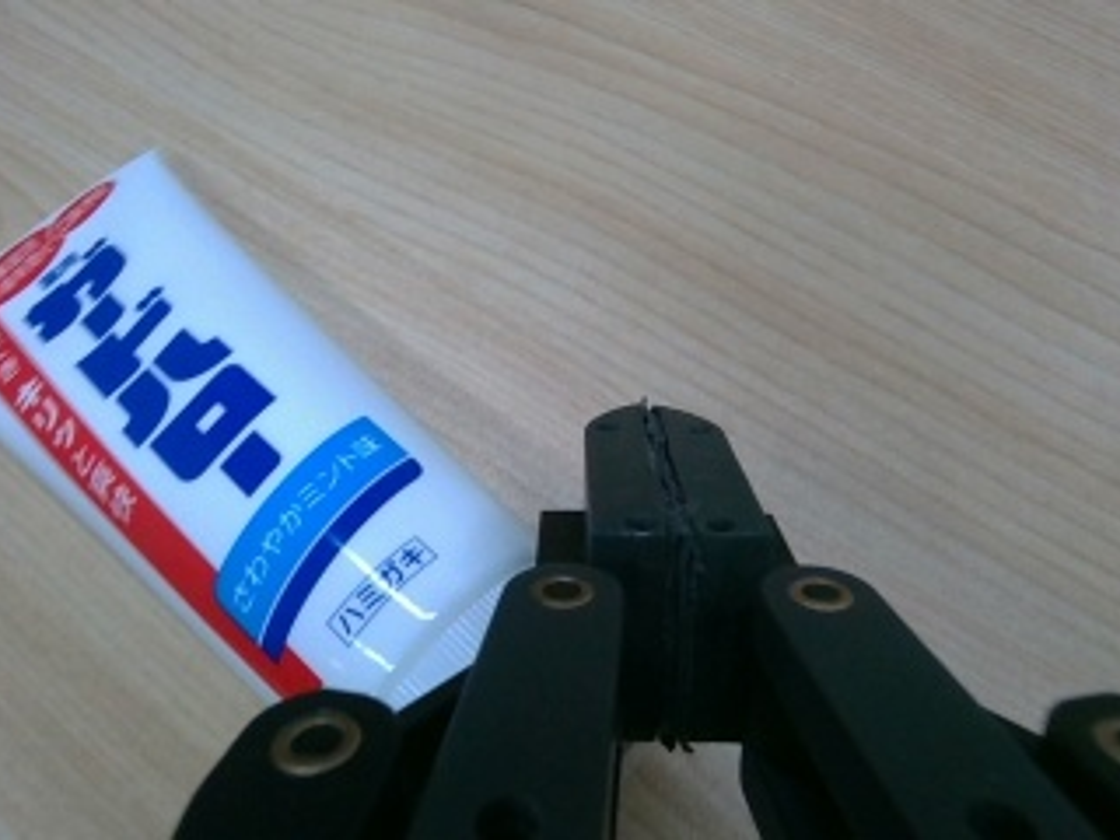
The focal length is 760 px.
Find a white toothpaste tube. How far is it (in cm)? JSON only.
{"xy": [117, 344], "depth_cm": 12.9}
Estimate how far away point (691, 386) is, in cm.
14.5
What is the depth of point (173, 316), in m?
0.130
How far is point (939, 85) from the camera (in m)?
0.176
